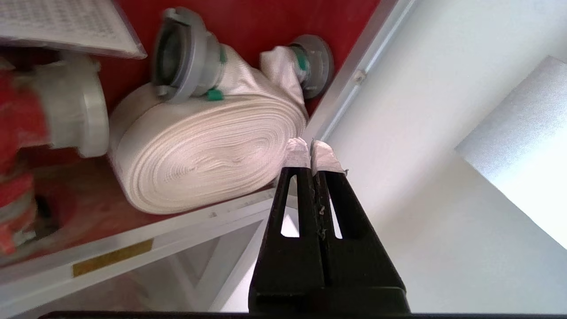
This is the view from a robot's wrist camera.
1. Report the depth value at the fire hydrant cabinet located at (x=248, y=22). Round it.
The fire hydrant cabinet located at (x=248, y=22) sits about 44 centimetres away.
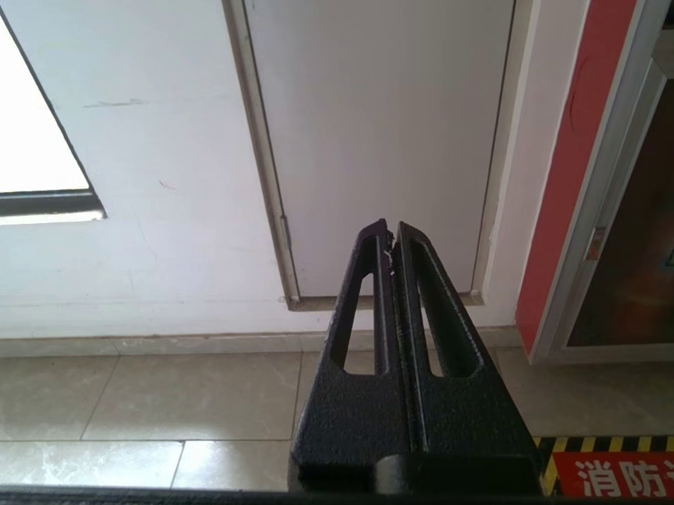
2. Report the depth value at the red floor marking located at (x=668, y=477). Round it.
The red floor marking located at (x=668, y=477) sits about 109 centimetres away.
